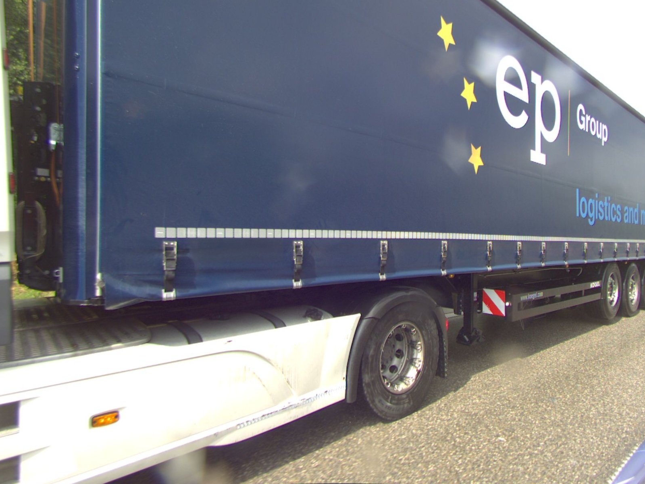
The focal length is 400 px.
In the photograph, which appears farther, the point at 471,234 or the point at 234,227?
the point at 471,234

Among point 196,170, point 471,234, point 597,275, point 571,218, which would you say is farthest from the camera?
point 597,275

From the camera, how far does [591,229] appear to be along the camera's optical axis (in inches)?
227

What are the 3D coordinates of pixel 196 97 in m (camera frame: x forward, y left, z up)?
(2.17, 0.67, 0.74)

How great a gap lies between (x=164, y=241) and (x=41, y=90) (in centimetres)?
83

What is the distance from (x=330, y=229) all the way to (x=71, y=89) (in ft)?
5.06

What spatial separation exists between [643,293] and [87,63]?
33.1 feet

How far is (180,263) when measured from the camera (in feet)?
7.10

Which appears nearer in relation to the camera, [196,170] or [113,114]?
[113,114]

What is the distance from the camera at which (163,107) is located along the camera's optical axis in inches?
85.3

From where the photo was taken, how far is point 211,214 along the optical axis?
2.25 m

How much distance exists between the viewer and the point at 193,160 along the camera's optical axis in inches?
86.1

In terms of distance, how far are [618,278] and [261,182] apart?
7353 millimetres

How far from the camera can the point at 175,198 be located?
2.15 metres

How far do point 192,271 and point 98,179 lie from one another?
0.61 m

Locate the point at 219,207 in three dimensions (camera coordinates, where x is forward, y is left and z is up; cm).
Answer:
(229, 58, 19)

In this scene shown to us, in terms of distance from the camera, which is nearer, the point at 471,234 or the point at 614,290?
the point at 471,234

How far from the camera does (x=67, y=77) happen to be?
186 cm

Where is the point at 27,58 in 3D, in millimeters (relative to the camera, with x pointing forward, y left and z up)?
(1784, 1275, 765)

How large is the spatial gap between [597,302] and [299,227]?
6460mm

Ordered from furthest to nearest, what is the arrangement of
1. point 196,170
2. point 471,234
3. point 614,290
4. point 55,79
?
1. point 614,290
2. point 471,234
3. point 196,170
4. point 55,79

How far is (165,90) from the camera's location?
7.15 feet

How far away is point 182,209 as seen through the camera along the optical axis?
2182 mm
